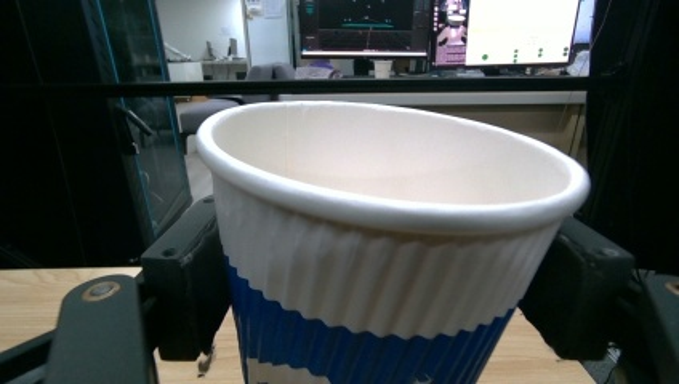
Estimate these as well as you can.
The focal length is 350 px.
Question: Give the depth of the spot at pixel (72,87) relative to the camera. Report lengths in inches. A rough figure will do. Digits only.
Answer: 39

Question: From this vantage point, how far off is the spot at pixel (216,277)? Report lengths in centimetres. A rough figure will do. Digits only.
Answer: 8

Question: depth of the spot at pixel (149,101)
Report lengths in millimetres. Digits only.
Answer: 1549

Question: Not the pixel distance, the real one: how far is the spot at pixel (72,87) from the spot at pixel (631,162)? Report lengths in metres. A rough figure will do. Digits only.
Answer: 1.64

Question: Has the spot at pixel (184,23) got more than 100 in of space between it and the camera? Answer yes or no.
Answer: yes

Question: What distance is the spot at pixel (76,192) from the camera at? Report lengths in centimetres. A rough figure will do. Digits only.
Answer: 119

